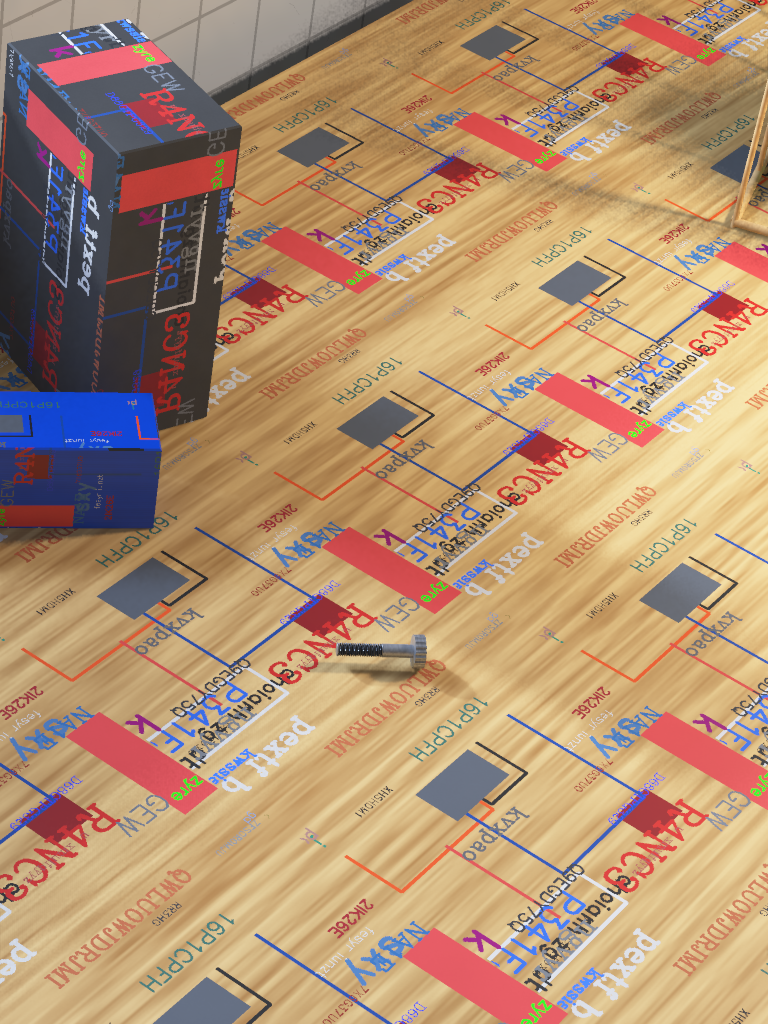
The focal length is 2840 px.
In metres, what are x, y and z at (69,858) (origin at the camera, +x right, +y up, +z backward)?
(-0.121, -0.133, -1.093)

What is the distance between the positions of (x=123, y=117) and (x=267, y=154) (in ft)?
0.98

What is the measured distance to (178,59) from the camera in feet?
5.11

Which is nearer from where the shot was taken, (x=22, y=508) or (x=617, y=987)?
(x=617, y=987)

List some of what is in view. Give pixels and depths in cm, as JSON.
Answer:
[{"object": "bolt", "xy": [389, 650], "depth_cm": 119.8}]

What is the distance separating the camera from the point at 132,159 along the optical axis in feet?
3.93

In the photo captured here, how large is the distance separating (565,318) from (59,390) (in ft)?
0.90

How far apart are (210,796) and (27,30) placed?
47.9cm

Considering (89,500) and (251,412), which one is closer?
(89,500)

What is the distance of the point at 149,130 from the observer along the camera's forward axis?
1209 millimetres

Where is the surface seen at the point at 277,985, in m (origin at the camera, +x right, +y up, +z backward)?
(-0.040, -0.176, -1.058)

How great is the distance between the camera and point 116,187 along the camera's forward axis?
1.20 metres

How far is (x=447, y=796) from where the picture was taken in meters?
1.15

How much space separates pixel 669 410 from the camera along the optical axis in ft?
4.52

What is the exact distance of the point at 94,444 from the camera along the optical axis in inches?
48.10

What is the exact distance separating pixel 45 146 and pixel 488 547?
265 millimetres

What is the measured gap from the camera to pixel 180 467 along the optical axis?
4.233ft
